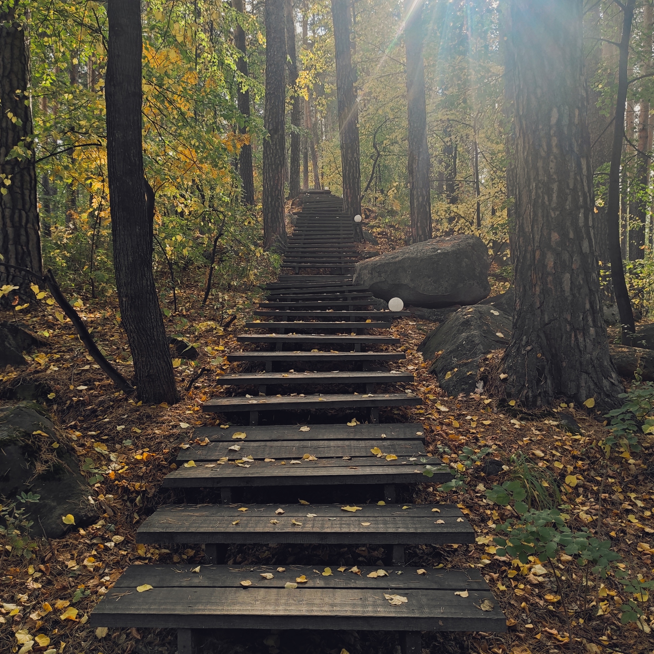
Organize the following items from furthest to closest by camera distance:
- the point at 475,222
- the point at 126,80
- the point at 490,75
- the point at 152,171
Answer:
the point at 475,222 → the point at 490,75 → the point at 152,171 → the point at 126,80

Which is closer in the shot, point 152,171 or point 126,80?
point 126,80

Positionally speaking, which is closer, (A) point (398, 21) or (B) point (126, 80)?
(B) point (126, 80)

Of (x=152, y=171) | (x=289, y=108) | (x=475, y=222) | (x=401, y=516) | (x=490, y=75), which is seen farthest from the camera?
(x=289, y=108)

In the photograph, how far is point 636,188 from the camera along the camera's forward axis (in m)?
6.89

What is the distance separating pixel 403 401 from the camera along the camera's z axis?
4.02 metres

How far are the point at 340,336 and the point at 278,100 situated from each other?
284 inches

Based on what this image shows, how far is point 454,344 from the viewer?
5178mm

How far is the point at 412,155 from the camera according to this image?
10.7 meters

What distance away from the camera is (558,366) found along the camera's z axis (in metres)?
4.21

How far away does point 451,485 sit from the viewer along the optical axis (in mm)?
2429

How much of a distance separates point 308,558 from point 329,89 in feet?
52.0

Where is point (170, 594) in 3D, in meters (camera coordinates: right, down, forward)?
(-0.81, 1.38, 2.42)

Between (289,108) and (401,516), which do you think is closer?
(401,516)

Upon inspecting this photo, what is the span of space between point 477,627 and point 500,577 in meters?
0.59

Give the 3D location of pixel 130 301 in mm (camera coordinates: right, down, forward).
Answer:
(-1673, -217, 3988)

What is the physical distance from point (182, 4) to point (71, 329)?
150 inches

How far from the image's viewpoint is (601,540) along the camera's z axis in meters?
2.89

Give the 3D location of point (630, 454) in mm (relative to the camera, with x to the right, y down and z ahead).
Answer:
(2345, 989, 3650)

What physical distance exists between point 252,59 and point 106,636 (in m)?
16.2

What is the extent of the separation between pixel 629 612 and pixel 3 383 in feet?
16.1

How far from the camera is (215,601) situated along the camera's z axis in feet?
7.71

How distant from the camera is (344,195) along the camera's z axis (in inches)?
545
